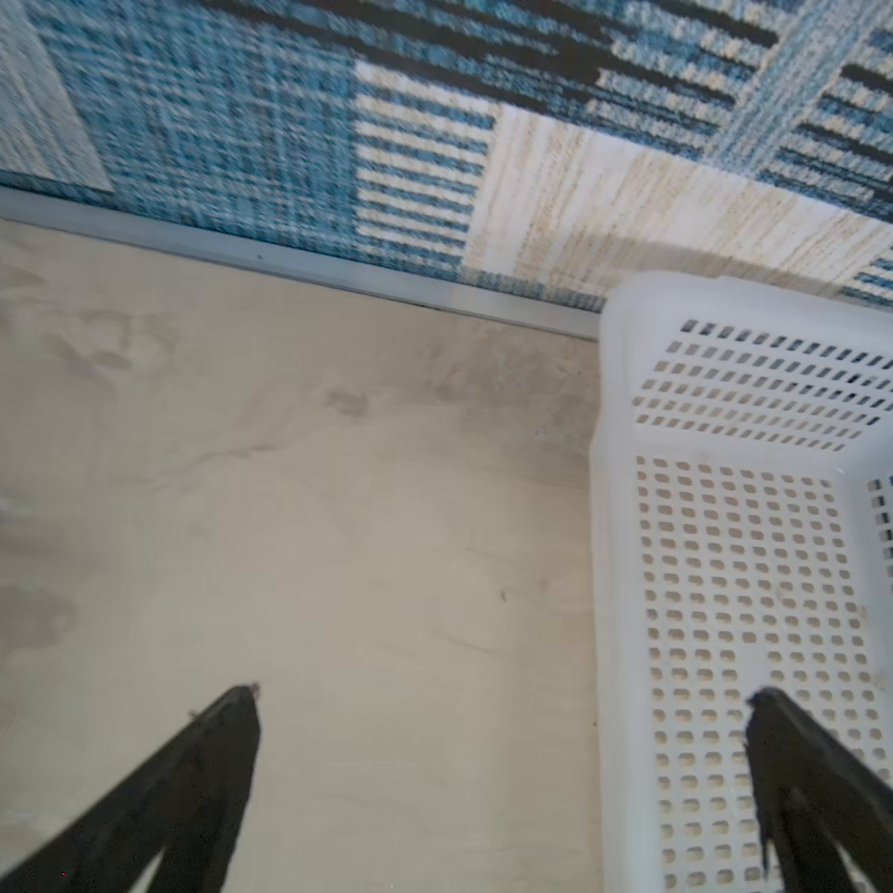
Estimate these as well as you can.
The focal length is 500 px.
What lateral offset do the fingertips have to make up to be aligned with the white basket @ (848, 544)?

Right by 23 cm

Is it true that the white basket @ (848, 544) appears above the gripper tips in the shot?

Yes

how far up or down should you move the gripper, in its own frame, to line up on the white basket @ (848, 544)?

Down by 13 cm

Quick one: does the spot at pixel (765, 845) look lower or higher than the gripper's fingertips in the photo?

Lower

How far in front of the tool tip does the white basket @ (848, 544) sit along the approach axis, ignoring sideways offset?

22 cm

